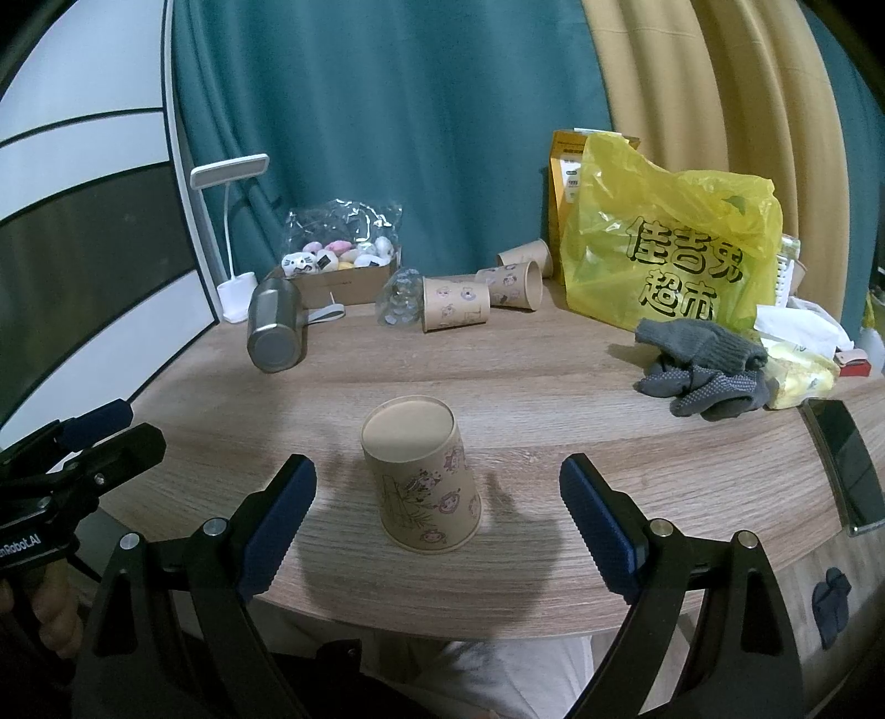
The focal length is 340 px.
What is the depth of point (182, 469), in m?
0.265
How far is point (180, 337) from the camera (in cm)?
51.5
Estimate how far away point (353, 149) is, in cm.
52.2
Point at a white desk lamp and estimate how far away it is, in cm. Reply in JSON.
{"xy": [238, 297], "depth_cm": 60.1}
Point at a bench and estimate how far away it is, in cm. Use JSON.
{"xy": [553, 387], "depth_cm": 31.4}
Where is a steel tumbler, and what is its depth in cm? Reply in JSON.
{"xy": [274, 324], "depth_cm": 37.5}
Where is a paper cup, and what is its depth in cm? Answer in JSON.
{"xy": [422, 474], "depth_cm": 16.1}
